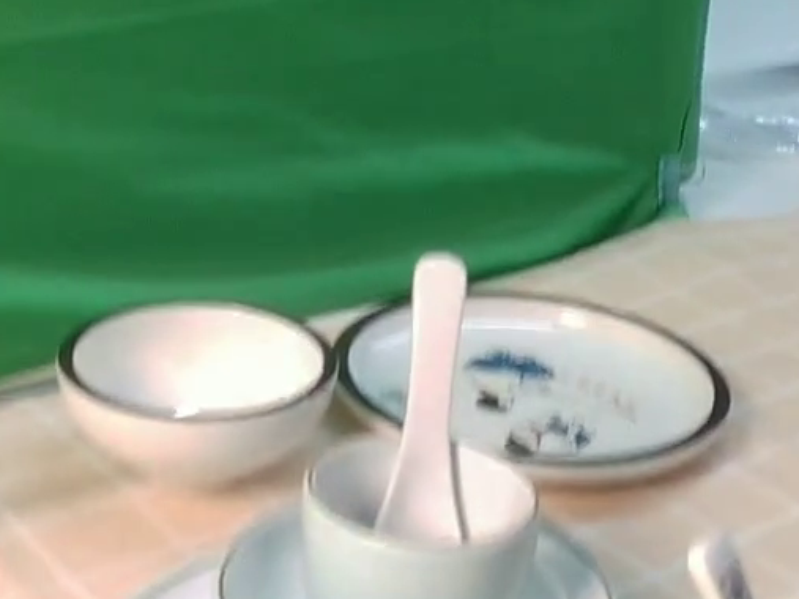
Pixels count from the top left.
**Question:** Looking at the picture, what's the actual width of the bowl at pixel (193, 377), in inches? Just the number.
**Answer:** 4

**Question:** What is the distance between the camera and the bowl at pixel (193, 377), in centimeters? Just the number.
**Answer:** 62

